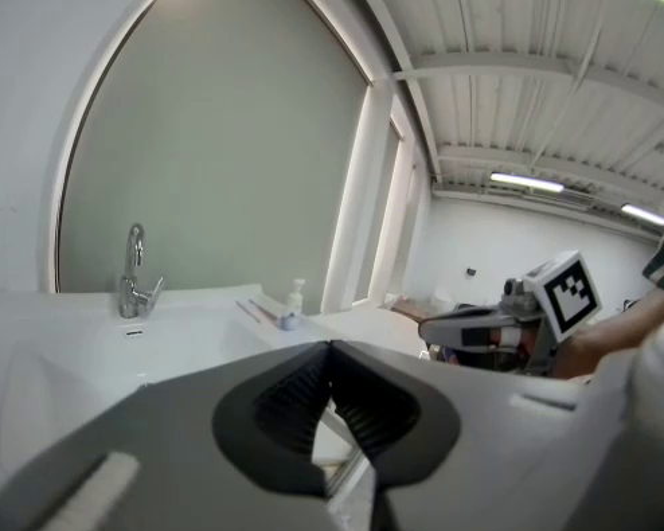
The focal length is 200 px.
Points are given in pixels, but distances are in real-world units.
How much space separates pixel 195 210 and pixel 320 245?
0.901 meters

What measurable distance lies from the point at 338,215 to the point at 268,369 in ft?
5.021

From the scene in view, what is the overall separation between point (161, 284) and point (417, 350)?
4.349ft

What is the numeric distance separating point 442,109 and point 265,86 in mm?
2379

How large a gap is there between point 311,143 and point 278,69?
0.456 meters

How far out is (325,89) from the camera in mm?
1038

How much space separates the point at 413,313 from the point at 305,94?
2005mm

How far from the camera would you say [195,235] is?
0.693 metres

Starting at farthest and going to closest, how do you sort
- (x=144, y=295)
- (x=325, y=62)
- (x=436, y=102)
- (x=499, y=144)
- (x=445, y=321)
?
(x=499, y=144)
(x=436, y=102)
(x=325, y=62)
(x=144, y=295)
(x=445, y=321)

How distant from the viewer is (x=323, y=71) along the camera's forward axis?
0.969 m

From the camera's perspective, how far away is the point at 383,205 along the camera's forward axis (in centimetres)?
229.9

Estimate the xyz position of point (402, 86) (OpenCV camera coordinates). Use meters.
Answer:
(0.764, -1.843, 1.591)

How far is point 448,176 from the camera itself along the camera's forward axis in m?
3.706

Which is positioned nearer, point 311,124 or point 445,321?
point 445,321

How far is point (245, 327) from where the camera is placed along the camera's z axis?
0.599 metres

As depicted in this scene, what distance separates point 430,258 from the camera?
410.9cm

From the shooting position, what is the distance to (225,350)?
583mm

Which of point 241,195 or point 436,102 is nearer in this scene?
point 241,195

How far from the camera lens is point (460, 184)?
375.7 centimetres

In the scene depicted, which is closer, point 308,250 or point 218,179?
point 218,179

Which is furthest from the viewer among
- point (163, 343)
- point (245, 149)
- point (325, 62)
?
point (325, 62)

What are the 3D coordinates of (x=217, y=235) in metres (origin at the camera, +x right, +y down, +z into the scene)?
(-0.485, -0.119, 0.774)

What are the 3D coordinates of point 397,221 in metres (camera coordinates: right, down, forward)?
(0.818, -0.545, 2.426)
